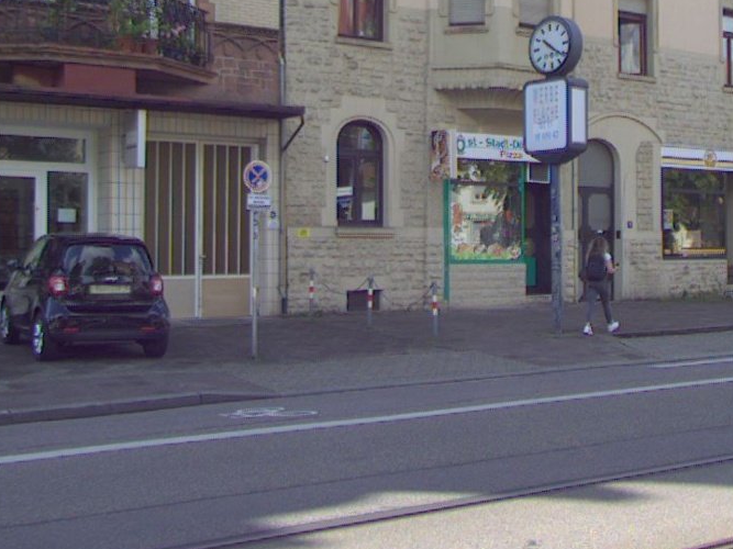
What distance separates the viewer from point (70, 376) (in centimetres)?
1180

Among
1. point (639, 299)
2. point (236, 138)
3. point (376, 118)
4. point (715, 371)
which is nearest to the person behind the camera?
point (715, 371)

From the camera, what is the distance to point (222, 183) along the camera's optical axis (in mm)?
19692

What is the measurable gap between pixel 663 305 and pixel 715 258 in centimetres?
626

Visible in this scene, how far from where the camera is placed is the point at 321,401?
10886mm

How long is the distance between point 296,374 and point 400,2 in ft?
35.3

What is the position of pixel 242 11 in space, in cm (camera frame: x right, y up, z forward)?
(-225, 460, 1948)

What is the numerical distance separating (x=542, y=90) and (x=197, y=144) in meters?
6.19

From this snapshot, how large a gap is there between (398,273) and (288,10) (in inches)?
212

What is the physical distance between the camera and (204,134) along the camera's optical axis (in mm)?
19352

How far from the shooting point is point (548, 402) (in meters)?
10.3

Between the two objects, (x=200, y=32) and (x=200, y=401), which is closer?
(x=200, y=401)

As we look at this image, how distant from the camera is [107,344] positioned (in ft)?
47.7

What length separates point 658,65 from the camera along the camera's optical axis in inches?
1013

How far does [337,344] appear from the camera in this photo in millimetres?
15046

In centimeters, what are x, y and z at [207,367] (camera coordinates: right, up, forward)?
(-189, -105, 1295)

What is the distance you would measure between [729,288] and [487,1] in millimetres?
10297

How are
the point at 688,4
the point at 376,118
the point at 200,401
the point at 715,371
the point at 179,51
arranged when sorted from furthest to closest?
the point at 688,4
the point at 376,118
the point at 179,51
the point at 715,371
the point at 200,401

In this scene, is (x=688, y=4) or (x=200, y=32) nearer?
(x=200, y=32)

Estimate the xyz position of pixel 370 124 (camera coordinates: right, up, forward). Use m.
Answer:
(0.09, 2.87, 21.40)

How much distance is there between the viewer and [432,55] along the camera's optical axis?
70.9 feet

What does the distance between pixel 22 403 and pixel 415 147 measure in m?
12.5

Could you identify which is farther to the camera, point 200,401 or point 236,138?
point 236,138
